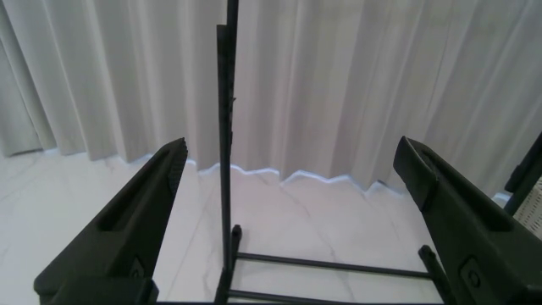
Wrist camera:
Q1. distance camera the surface at (33, 141)
Give it in m.
A1. 1.39m

Q2. distance camera the surface at (210, 291)
Give it in m.
A2. 0.85m

Q3. distance camera the surface at (132, 31)
Give it in m.
A3. 1.15m

Q4. distance camera the surface at (305, 159)
Give it in m.
A4. 1.38m

Q5. distance camera the surface at (388, 185)
Give it in m.
A5. 1.38m

Q6. distance camera the surface at (416, 132)
Give it in m.
A6. 1.22m

Q7. Estimate how far the surface at (305, 159) lies from the surface at (59, 185) in the physical scene. Give it in m.
A7. 1.14m

Q8. Less than 2m from the camera: is that where the surface at (59, 185) is? Answer yes or no.
A8. yes

